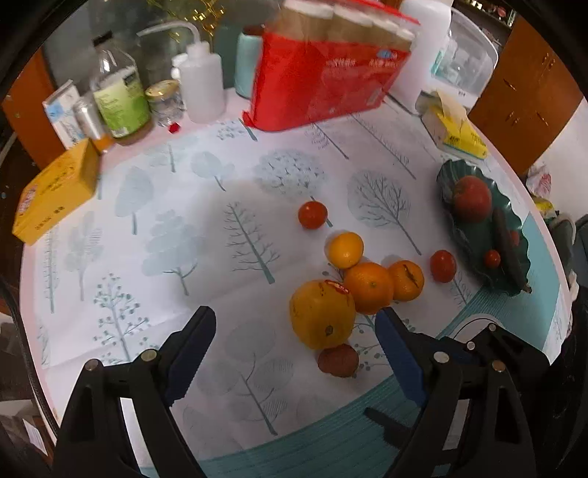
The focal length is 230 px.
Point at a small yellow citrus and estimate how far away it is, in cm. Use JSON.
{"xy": [344, 250], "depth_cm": 19.5}
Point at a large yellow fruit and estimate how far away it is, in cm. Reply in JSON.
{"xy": [322, 314], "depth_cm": 14.6}
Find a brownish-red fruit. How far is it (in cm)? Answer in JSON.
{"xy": [338, 360], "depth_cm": 15.6}
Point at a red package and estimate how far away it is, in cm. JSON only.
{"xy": [323, 85], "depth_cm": 23.3}
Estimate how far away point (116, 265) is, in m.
0.188
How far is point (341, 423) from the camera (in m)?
0.154
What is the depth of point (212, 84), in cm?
24.4
